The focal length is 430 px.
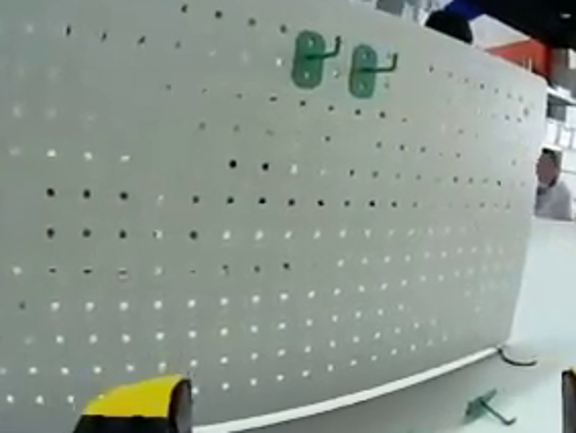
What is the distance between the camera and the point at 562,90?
3614mm

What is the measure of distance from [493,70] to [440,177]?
14.1cm

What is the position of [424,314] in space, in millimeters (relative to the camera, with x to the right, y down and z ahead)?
(140, 105, 430)

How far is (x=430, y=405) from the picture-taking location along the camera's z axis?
1.308 feet

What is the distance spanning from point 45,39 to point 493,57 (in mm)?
424

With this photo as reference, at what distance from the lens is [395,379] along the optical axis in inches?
16.98

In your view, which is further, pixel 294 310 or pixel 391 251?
pixel 391 251

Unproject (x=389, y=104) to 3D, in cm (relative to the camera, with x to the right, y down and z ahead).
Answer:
(8.6, -9.7, 35.5)

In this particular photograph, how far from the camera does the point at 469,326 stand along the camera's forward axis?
0.473m

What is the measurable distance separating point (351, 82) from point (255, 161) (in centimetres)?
10.2

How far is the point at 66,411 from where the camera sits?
281 mm

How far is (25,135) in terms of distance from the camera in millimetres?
238

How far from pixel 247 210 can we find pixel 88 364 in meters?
0.171

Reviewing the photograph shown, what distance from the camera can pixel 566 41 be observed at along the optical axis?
12.526 ft

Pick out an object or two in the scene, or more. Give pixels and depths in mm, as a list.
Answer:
- white pegboard (194, 202): 301 mm

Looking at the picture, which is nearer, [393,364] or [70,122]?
[70,122]

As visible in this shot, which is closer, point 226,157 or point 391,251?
point 226,157

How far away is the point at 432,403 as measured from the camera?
401 mm
